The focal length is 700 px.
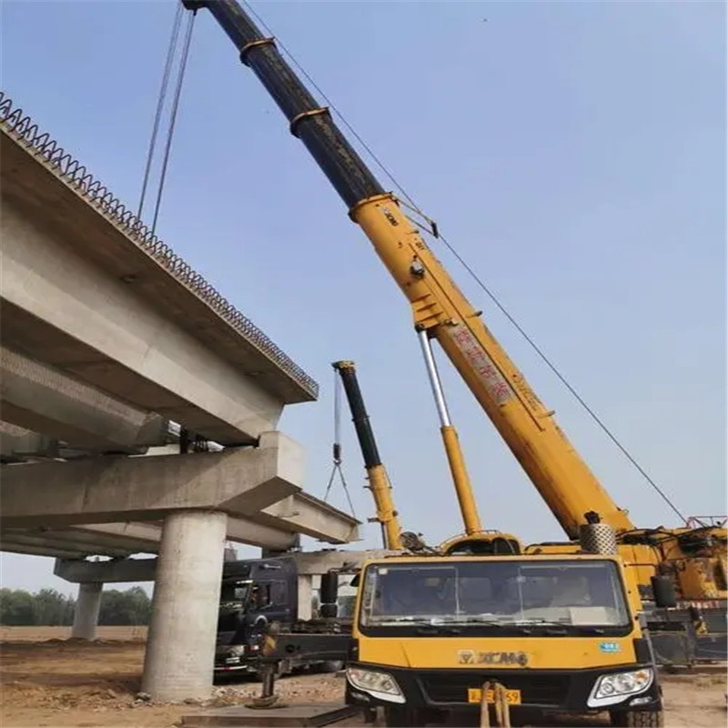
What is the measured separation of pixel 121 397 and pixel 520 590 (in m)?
8.28

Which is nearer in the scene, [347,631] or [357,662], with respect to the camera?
[357,662]

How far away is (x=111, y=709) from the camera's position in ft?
39.4

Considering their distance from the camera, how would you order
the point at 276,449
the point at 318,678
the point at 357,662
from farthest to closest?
the point at 318,678 > the point at 276,449 > the point at 357,662

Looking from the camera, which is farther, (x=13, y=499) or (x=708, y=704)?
(x=13, y=499)

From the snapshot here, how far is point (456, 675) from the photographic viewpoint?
639cm

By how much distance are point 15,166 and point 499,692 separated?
312 inches

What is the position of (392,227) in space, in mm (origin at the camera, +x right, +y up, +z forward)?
(640, 3036, 15586)

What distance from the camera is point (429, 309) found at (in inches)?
591

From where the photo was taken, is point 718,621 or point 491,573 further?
point 718,621

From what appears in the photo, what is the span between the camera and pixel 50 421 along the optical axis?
13.1 m

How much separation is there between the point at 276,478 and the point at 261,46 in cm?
1071

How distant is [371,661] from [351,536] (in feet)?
90.3

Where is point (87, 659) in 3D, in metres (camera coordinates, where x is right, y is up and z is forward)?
(-11.08, -11.85, 28.03)

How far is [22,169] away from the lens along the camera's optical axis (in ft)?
28.1

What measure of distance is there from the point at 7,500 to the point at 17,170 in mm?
9491

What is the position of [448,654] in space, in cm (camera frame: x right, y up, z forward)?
(78, -270, 650)

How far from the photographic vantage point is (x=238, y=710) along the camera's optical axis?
948cm

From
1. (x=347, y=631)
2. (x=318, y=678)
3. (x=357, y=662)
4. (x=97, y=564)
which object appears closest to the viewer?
(x=357, y=662)

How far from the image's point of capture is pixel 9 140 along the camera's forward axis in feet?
26.6

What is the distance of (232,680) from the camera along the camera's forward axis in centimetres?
1805

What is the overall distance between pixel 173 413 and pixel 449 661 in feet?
27.7

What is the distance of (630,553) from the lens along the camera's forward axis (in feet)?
41.8
